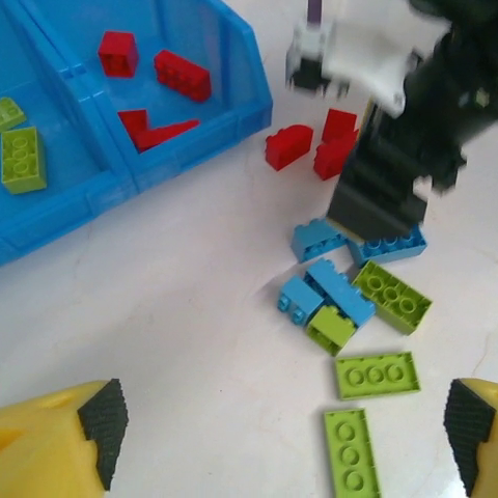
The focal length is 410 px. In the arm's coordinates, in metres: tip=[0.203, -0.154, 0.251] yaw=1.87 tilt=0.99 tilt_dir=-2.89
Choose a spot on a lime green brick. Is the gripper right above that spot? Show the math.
Lime green brick: pixel (23, 155)
Where the gripper would land: (260, 462)
Gap right in the picture ≈ -0.234 m
Gap up in the picture ≈ 0.260 m
Picture right, in the arm's axes = (cos(yaw), sin(yaw)) = (cos(1.87), sin(1.87)) = (-0.295, 0.956)
Picture up, in the arm's axes = (-sin(yaw), cos(yaw)) = (-0.956, -0.295)
Move = gap right · picture right + gap up · picture up = -0.234 · (-0.295, 0.956) + 0.260 · (-0.956, -0.295) = (-0.180, -0.300) m
New position = tip + move = (0.203, -0.154) + (-0.180, -0.300) = (0.023, -0.454) m
Distance to move = √((-0.180)² + (-0.300)²) = 0.350 m
Lined up (within 0.02 m)? 0.350 ≥ 0.02, so no
